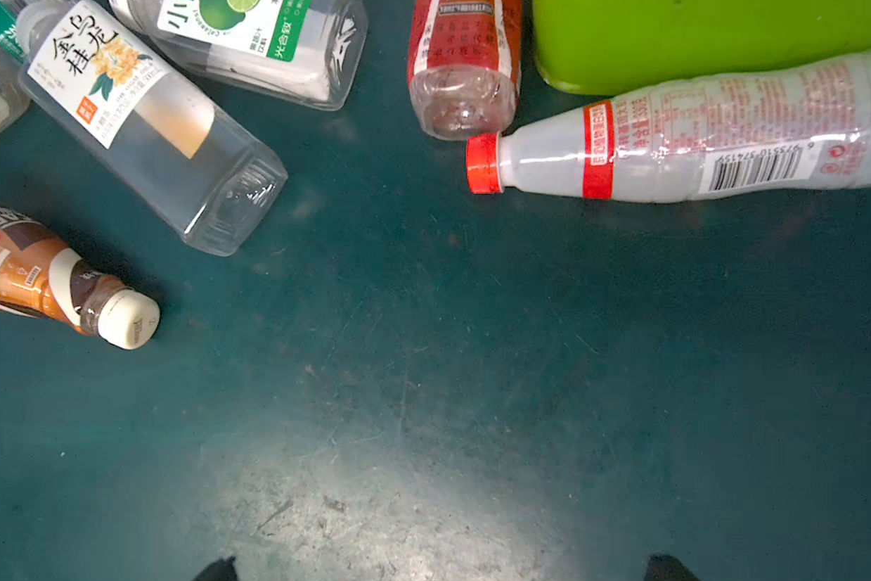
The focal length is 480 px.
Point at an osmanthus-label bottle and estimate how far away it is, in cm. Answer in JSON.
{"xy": [144, 120], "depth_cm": 26.9}
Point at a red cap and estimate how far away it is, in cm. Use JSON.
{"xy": [481, 149], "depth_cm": 25.6}
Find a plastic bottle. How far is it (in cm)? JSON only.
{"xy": [838, 123], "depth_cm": 19.9}
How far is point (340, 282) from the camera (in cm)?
29.3
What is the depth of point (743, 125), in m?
0.210
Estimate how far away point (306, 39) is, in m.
0.265
